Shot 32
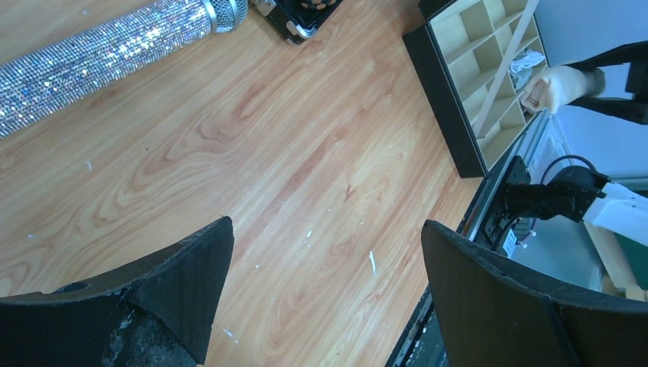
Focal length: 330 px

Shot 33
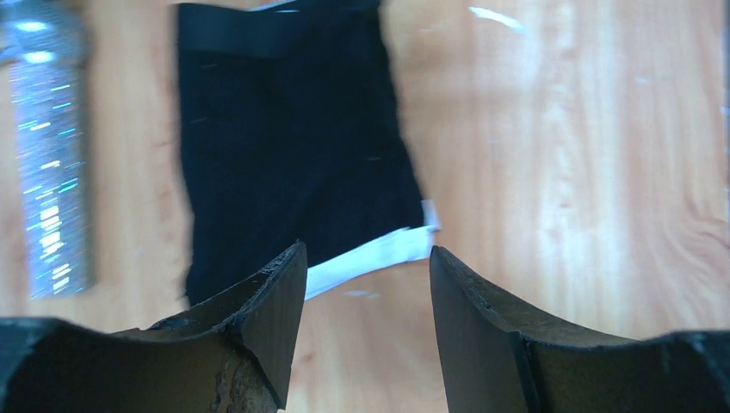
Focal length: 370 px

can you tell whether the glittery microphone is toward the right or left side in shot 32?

left

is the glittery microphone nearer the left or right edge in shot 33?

left

